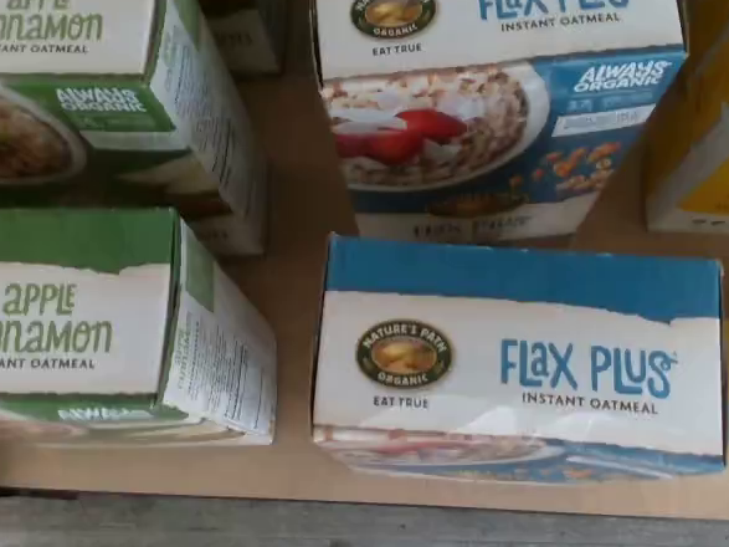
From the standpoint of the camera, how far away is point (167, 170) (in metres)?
0.326

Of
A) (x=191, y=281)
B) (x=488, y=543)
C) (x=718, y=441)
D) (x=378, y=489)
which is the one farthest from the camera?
(x=488, y=543)

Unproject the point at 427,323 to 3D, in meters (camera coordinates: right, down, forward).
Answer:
(0.019, 0.015, 0.229)

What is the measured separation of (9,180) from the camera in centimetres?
34.9

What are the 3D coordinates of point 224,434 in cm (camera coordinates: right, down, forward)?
(-6.2, 7.1, 33.2)

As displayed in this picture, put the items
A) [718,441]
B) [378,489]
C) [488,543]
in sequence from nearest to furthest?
1. [718,441]
2. [378,489]
3. [488,543]

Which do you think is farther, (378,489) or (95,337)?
(378,489)

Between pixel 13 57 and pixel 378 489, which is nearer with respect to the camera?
pixel 13 57

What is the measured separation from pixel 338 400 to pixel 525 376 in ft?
0.186

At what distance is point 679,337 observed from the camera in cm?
22.4

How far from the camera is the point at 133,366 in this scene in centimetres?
23.2

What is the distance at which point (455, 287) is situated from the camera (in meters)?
0.232

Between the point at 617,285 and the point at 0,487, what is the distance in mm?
367

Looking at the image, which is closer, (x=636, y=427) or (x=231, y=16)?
(x=636, y=427)

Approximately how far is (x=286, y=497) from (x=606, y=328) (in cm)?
25.0

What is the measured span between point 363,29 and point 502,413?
137 mm

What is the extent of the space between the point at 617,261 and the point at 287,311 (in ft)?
0.798

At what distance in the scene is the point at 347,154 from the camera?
12.05 inches

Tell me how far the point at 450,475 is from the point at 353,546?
0.561 ft

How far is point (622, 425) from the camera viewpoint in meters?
0.216

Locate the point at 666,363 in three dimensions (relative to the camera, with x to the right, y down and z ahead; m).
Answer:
(0.090, 0.027, 0.222)

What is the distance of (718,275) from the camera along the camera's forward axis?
23.2 centimetres

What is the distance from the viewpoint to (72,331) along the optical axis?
0.237 metres
